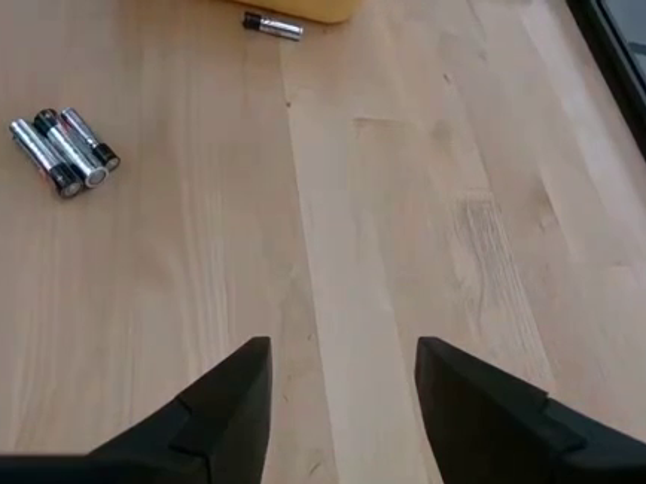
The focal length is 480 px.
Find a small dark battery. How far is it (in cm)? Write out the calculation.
Location: (52, 166)
Edges: (15, 120), (75, 194)
Size in the image = √((75 − 15)² + (194 − 120)²) = 95 px
Real size ≈ 5.3 cm
Distance from the camera = focal length × real size ÷ size in the image = 480 × 5.3 ÷ 95 = 26.8 cm
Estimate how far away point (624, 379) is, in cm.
29.6
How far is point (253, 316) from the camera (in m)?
0.255
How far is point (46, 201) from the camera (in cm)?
25.5
